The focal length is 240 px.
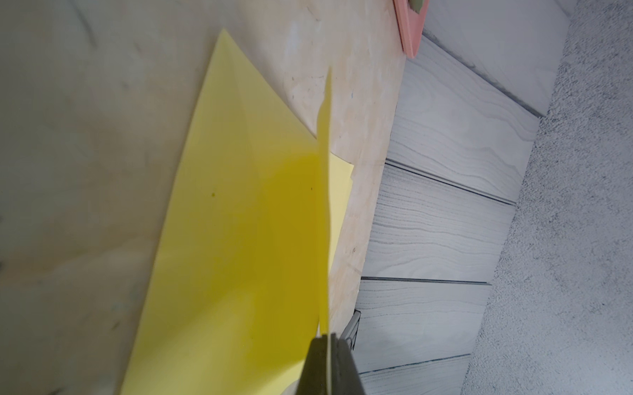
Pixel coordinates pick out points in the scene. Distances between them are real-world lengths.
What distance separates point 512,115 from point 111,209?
488 millimetres

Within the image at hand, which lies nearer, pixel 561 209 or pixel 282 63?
pixel 282 63

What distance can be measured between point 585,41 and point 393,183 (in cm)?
31.5

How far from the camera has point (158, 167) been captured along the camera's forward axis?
7.3 centimetres

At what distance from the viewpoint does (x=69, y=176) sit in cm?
5.6

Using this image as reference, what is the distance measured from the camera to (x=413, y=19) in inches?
11.88

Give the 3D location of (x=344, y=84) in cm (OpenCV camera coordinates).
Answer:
(2.2, -8.2, 18.7)

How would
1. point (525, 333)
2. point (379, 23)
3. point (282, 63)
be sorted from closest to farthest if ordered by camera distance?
point (282, 63) → point (379, 23) → point (525, 333)

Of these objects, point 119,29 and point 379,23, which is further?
point 379,23

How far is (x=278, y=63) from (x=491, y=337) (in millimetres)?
511

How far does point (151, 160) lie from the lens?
71mm

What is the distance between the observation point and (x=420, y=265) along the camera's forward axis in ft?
1.412

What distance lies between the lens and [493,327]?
0.391 m

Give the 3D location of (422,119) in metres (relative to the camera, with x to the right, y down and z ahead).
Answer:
(0.186, -0.125, 0.416)

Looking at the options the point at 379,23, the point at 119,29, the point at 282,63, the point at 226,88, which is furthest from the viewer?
the point at 379,23

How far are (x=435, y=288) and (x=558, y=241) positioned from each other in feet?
0.633

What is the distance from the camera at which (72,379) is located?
6.3 centimetres

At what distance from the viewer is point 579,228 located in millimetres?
342

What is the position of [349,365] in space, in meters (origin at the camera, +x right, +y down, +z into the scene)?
(0.010, 0.049, 0.072)

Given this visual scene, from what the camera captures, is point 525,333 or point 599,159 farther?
point 525,333

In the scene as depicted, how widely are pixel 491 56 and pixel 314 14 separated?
15.15 inches

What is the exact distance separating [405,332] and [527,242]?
0.832ft

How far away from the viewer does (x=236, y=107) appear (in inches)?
3.73
